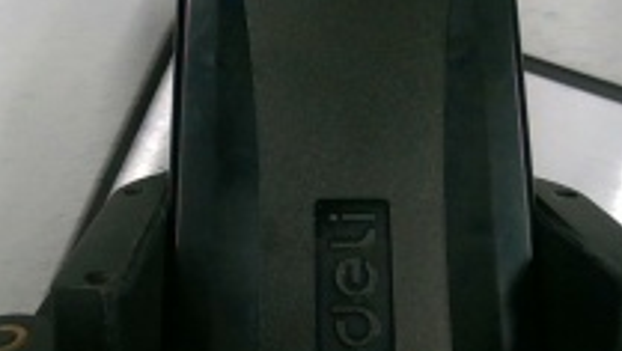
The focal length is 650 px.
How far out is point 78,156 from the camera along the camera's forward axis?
0.414 ft

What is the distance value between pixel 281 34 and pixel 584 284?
0.152ft

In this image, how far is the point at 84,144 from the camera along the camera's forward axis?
127mm

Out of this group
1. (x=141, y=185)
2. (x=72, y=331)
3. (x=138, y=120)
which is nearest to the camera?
(x=72, y=331)

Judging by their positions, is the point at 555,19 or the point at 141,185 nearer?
the point at 141,185

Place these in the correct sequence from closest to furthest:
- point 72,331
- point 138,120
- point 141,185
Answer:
1. point 72,331
2. point 141,185
3. point 138,120

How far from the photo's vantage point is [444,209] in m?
0.079

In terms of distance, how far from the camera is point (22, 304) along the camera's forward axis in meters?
0.120

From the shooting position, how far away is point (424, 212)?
0.078 m

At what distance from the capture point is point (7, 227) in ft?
0.405

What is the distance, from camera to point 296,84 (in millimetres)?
82

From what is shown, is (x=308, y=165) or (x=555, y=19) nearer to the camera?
(x=308, y=165)

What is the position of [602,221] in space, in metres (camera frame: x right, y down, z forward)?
(0.035, 0.006, 0.079)

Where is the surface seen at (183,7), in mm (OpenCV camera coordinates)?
(-17, -22, 85)

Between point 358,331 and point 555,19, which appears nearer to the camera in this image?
point 358,331

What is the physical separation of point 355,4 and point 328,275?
3.5cm

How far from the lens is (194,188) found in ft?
0.257

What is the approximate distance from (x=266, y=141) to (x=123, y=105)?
5.9 cm

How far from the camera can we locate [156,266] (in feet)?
0.246

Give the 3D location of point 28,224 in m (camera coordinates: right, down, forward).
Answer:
(-0.055, 0.010, 0.124)

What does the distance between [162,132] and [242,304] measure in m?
0.057
